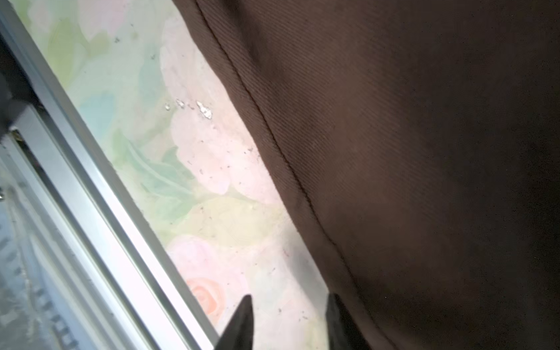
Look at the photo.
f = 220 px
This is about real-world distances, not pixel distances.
Going straight from the spot at pixel column 259, row 307 to the spot at pixel column 488, row 86 covers 15.0 cm.
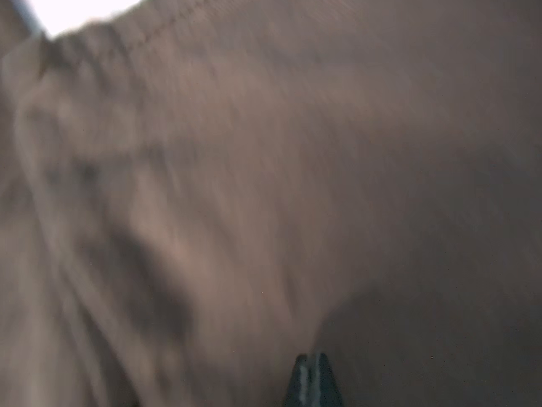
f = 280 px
Going straight from the spot at pixel column 263, row 28 to the spot at pixel column 124, row 57 covers 5.5 cm.
